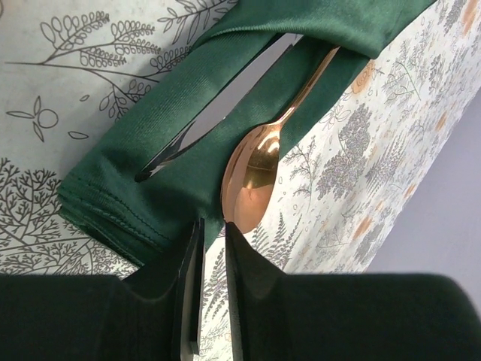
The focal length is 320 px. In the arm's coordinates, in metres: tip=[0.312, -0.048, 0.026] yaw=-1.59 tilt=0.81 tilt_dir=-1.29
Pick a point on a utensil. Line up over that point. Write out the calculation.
Utensil: pixel (232, 94)
Going straight down, the gripper lands at: (201, 216)
Offset right in the image ≈ 0.019 m
Offset up in the image ≈ 0.055 m
Image right, in the arm's axes = (cos(yaw), sin(yaw)) = (cos(-1.59), sin(-1.59)) = (-0.019, -1.000)
Image up, in the arm's axes = (-sin(yaw), cos(yaw)) = (1.000, -0.019)
Move = offset right × image right + offset up × image up = 0.019 × (-0.019, -1.000) + 0.055 × (1.000, -0.019) = (0.055, -0.020) m
New position = tip + move = (0.312, -0.048) + (0.055, -0.020) = (0.367, -0.068) m
Length of the move = √(0.055² + (-0.020)²) = 0.059 m
Lined up to begin with (within 0.02 m)? 0.059 ≥ 0.02, so no
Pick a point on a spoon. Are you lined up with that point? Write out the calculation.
Spoon: pixel (252, 165)
Going straight down, the gripper lands at: (201, 216)
Offset right in the image ≈ 0.032 m
Offset up in the image ≈ 0.017 m
Image right, in the arm's axes = (cos(yaw), sin(yaw)) = (cos(-1.59), sin(-1.59)) = (-0.019, -1.000)
Image up, in the arm's axes = (-sin(yaw), cos(yaw)) = (1.000, -0.019)
Move = offset right × image right + offset up × image up = 0.032 × (-0.019, -1.000) + 0.017 × (1.000, -0.019) = (0.016, -0.032) m
New position = tip + move = (0.312, -0.048) + (0.016, -0.032) = (0.328, -0.080) m
Length of the move = √(0.016² + (-0.032)²) = 0.036 m
Lined up (within 0.02 m)? 0.036 ≥ 0.02, so no
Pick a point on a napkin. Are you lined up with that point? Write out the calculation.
Napkin: pixel (134, 214)
Going straight down, the gripper lands at: (201, 216)
Offset right in the image ≈ -0.032 m
Offset up in the image ≈ 0.022 m
Image right, in the arm's axes = (cos(yaw), sin(yaw)) = (cos(-1.59), sin(-1.59)) = (-0.019, -1.000)
Image up, in the arm's axes = (-sin(yaw), cos(yaw)) = (1.000, -0.019)
Move = offset right × image right + offset up × image up = -0.032 × (-0.019, -1.000) + 0.022 × (1.000, -0.019) = (0.023, 0.032) m
New position = tip + move = (0.312, -0.048) + (0.023, 0.032) = (0.335, -0.016) m
Length of the move = √(0.023² + 0.032²) = 0.039 m
Lined up (within 0.02 m)? 0.039 ≥ 0.02, so no
